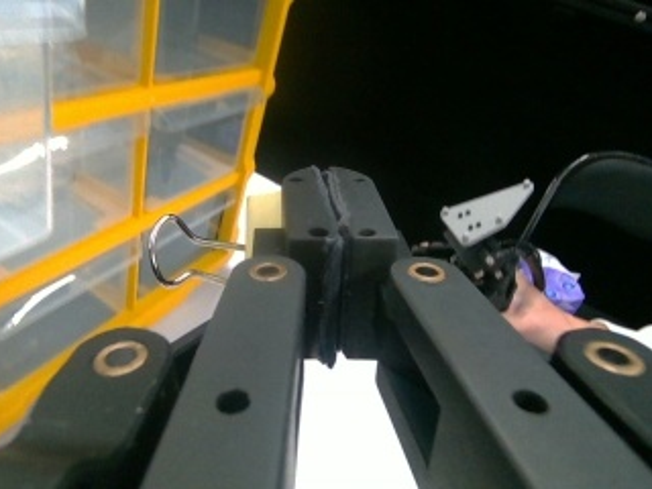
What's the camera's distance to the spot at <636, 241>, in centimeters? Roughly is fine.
Roughly 116 cm from the viewpoint.

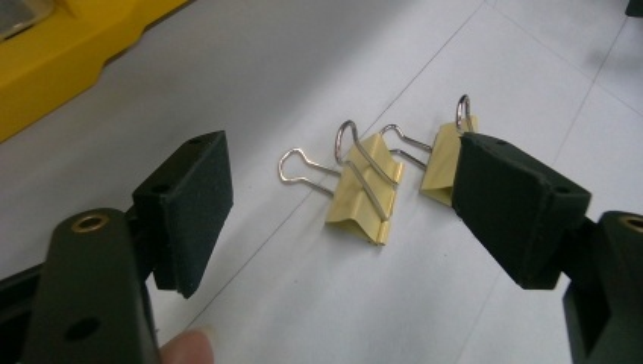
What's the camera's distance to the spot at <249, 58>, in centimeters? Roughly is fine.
Roughly 17 cm from the viewpoint.

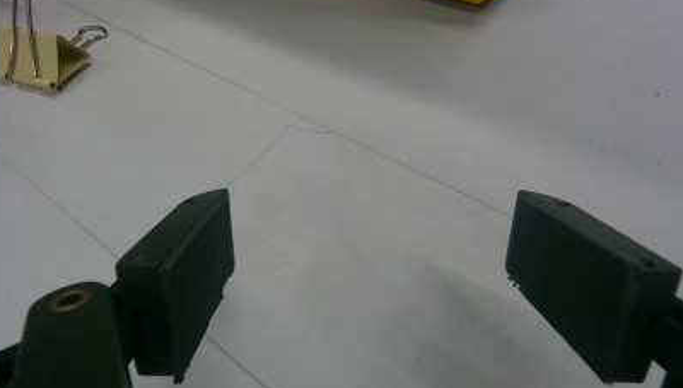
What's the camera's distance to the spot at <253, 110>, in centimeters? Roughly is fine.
Roughly 17 cm from the viewpoint.

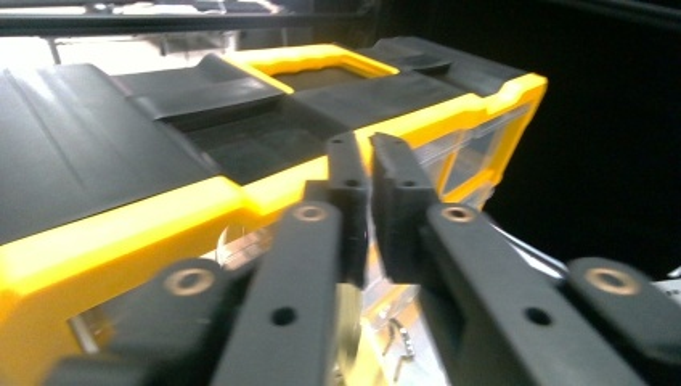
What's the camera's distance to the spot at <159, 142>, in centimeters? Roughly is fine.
Roughly 14 cm from the viewpoint.

